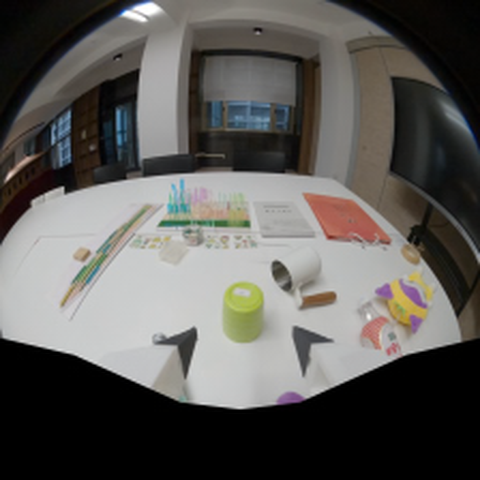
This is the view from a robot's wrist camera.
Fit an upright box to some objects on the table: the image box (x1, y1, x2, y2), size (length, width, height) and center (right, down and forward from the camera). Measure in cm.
- green cup: [223, 283, 264, 343], [6.2, 5.6, 9.2], [0.6, 12.3, 27.8] cm
- white metal mug: [272, 246, 321, 291], [8.0, 7.7, 8.0], [11.8, 6.4, 37.8] cm

